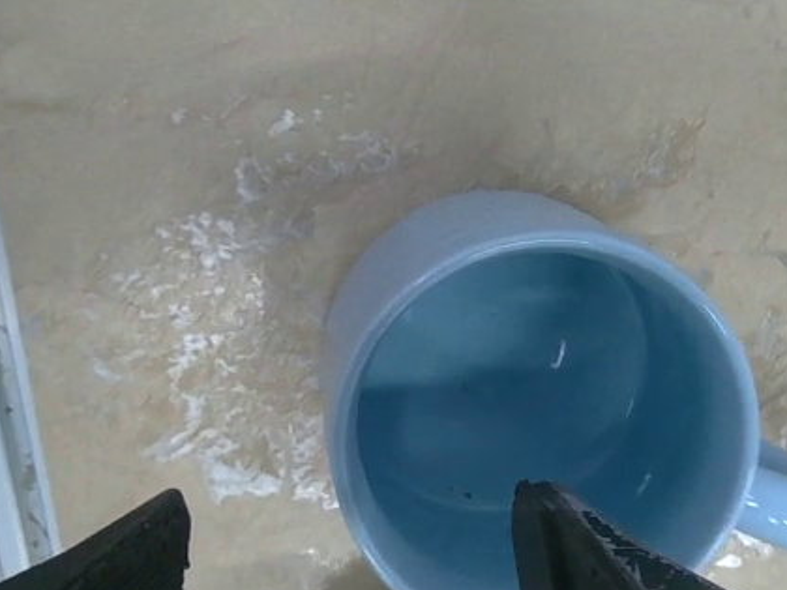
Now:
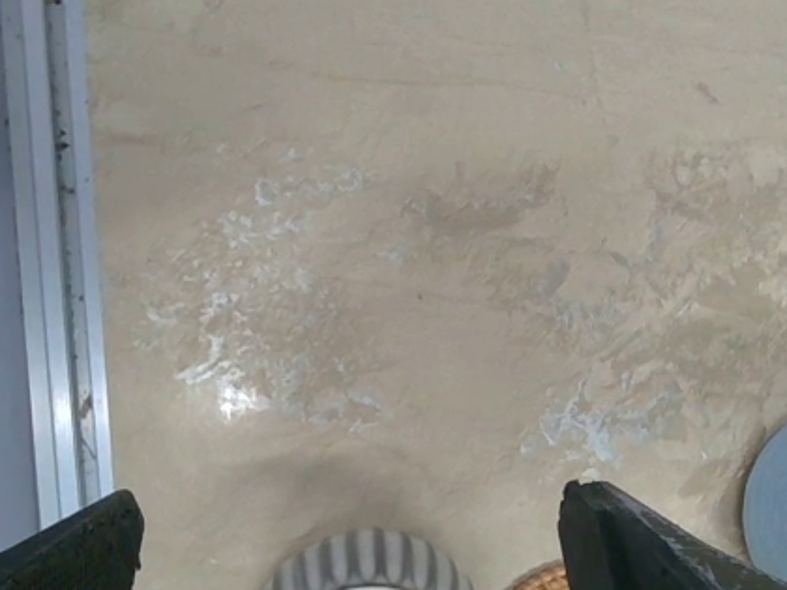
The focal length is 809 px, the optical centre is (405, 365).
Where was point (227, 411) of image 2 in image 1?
[216, 496]
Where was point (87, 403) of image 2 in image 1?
[30, 472]
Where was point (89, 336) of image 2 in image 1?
[20, 384]
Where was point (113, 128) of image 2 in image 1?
[10, 90]
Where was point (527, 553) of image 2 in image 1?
out of view
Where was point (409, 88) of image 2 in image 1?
[468, 3]
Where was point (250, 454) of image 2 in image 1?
[253, 551]
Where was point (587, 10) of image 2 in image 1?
out of view
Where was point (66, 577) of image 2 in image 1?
on the gripper
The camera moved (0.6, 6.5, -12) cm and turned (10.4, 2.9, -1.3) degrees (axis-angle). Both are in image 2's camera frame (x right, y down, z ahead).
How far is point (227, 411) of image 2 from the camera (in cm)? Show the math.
Match in image 1: (216, 496)
Lens distortion: small
Without the rotation = (216, 496) rotated by (-10.4, -2.9, 1.3) degrees = (157, 651)
Shift in y = 651 - 411 = 240 px
Pixels from centre = 651 - 365 = 286 px
Depth = (focal length × move down - pixels from centre × move ahead) / shift = (809 × 6.5 - 286 × (-12)) / 240 = (5258.5 - (-3432)) / 240 = 8690.5 / 240 = 36.2 cm
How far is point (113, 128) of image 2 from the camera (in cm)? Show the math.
Match in image 1: (10, 90)
Lens distortion: small
Without the rotation = (10, 90) rotated by (-10.4, -2.9, 1.3) degrees = (-18, 232)
Shift in x = -18 - 113 = -131 px
Pixels from centre = -18 - 405 = -423 px
Depth = (focal length × move right - pixels from centre × move ahead) / shift = (809 × 0.6 - (-423) × (-12)) / (-131) = (485.4 - 5076) / (-131) = -4590.6 / (-131) = 35.0 cm
